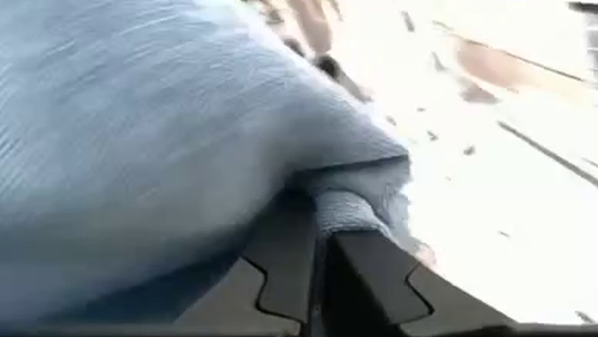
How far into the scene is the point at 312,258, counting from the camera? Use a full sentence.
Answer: From the lens, the point at 312,258 is about 8.0 centimetres away.
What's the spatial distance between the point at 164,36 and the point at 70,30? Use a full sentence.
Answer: The actual distance between the point at 164,36 and the point at 70,30 is close to 1.6 centimetres.
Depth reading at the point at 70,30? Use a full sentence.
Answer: The z-distance from the camera to the point at 70,30 is 8.5 centimetres.
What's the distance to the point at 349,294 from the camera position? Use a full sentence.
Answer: The point at 349,294 lies at roughly 7.7 centimetres from the camera.
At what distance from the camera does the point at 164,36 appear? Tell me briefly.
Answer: The depth of the point at 164,36 is 8.9 centimetres.
